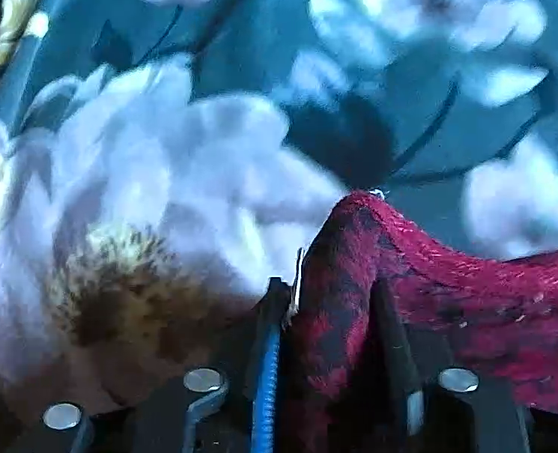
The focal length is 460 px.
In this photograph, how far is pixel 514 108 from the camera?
0.23 m

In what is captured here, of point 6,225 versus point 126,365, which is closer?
point 126,365

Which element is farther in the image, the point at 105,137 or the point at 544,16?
the point at 544,16

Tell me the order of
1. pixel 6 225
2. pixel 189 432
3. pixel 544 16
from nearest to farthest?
1. pixel 189 432
2. pixel 6 225
3. pixel 544 16

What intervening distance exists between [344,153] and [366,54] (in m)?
0.07

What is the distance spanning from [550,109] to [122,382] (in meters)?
0.26

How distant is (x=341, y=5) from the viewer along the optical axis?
0.838 ft

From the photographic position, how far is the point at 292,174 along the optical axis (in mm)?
196

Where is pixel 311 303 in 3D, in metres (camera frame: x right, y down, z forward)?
(0.008, 0.019, 0.111)

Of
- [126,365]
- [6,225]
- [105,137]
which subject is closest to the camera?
[126,365]

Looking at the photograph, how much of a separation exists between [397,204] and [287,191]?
4.7 cm

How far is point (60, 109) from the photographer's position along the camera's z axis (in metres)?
0.21

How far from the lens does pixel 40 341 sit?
15.5 centimetres

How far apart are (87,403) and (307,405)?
92 mm

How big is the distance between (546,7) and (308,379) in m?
0.34

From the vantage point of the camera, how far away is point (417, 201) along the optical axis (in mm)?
194

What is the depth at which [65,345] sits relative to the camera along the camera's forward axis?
0.15 metres

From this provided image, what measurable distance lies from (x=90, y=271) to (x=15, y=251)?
37 millimetres

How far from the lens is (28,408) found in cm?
14.3

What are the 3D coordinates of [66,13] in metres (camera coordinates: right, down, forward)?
(-0.134, -0.126, 0.240)

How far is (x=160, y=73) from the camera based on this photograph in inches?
8.75

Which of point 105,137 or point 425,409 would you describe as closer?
point 425,409

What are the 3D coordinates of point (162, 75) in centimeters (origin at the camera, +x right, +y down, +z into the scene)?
(-6.0, -7.5, 22.1)
